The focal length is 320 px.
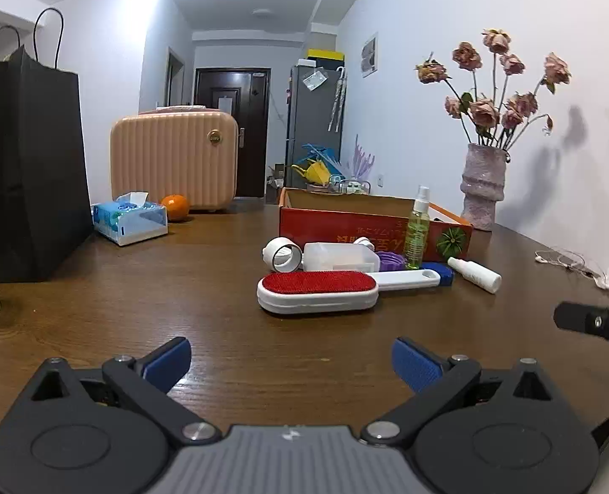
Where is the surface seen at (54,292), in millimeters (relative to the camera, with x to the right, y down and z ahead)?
(-312, 53, 300)

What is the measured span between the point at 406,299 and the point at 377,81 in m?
2.299

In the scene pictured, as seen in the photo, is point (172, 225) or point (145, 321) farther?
point (172, 225)

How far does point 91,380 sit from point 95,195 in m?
3.226

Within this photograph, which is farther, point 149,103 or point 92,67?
point 149,103

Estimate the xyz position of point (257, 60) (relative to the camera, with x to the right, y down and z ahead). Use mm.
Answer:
(-707, -2975, 4341)

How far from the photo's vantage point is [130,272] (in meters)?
0.379

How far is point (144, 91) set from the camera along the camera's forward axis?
248.7cm

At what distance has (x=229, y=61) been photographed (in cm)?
428.3

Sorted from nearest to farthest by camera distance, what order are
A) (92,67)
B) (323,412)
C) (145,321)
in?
(323,412), (145,321), (92,67)

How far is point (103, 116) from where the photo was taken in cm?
234.3

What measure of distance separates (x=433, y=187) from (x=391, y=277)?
1279mm

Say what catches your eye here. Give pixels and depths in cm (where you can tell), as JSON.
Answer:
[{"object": "white tape roll", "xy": [284, 255], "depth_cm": 42.9}, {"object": "table", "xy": [83, 318], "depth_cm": 26.3}, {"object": "clear frosted plastic box", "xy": [338, 255]}, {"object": "ridged purple cap", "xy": [393, 260], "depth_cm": 44.4}, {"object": "red cardboard box", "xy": [336, 229], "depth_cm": 48.1}]

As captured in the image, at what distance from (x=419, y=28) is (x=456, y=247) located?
1.637 metres

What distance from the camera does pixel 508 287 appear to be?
42.3cm

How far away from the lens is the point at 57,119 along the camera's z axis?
1.197ft

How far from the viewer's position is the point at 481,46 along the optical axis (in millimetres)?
955

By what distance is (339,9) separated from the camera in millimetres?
2818
